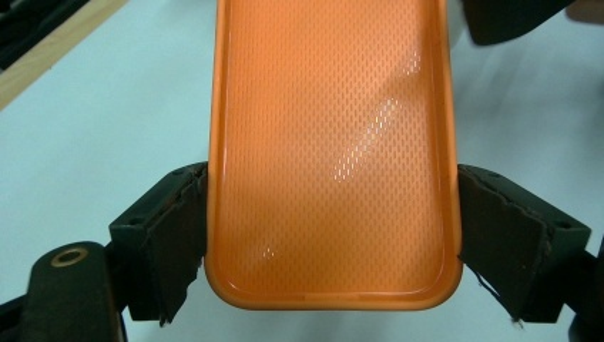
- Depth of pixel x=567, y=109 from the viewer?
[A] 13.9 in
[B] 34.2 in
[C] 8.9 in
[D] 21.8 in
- [C] 8.9 in
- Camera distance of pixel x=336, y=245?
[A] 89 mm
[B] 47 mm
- [A] 89 mm
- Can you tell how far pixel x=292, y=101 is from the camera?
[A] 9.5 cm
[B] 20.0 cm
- [A] 9.5 cm
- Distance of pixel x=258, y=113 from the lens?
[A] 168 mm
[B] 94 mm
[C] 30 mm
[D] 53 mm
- [B] 94 mm
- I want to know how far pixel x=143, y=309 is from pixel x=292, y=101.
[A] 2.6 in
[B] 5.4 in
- [A] 2.6 in
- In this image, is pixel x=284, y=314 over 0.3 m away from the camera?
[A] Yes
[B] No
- [B] No
